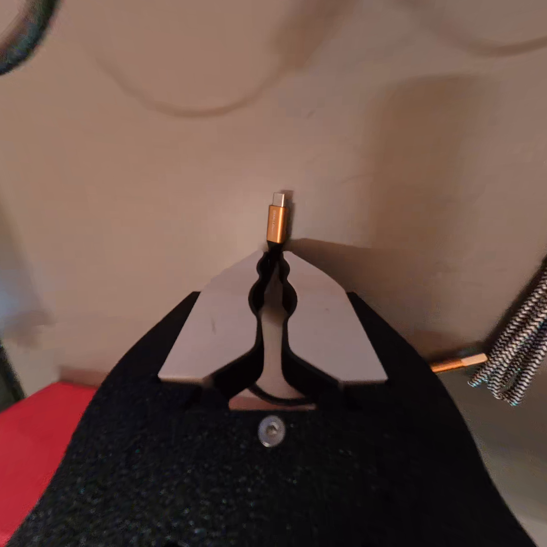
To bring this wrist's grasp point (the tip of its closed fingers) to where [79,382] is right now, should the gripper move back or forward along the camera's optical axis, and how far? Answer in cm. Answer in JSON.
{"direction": "forward", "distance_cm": 9.0}

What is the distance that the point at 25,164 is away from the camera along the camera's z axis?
0.166 metres

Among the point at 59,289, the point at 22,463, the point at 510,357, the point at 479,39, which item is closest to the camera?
the point at 479,39

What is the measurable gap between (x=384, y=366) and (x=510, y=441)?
0.183 m

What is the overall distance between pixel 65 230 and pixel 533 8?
11.50 inches

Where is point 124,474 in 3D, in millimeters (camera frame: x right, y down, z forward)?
(-28, 38, 43)

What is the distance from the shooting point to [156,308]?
18.5 cm

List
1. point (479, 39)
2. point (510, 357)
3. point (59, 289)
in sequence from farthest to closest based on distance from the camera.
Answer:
point (59, 289), point (510, 357), point (479, 39)

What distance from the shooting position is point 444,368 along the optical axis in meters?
0.141

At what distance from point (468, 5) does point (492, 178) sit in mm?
74

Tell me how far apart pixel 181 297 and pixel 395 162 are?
0.544 feet

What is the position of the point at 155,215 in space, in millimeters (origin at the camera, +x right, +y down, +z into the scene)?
(-82, -40, 159)

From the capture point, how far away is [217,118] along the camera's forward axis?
13.2 centimetres

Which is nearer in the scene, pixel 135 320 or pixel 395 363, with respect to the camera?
pixel 395 363

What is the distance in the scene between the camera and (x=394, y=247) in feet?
0.444

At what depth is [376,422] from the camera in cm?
5.1

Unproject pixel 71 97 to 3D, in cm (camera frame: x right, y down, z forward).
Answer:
(-12.7, -11.1, 14.4)

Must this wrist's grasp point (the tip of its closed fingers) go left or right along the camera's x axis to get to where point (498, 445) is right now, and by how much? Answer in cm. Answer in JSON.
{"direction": "right", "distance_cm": 15.9}

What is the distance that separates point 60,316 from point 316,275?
241mm

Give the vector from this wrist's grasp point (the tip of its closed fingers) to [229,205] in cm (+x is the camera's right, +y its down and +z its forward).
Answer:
(-2.8, -3.3, 0.4)

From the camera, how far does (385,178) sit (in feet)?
0.411

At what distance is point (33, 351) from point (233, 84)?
30.6cm

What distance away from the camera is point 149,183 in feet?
0.500

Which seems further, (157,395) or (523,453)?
(523,453)

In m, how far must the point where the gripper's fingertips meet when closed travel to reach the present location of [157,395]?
0.098

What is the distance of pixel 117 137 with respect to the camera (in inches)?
5.78

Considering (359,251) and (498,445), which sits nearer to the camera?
(359,251)
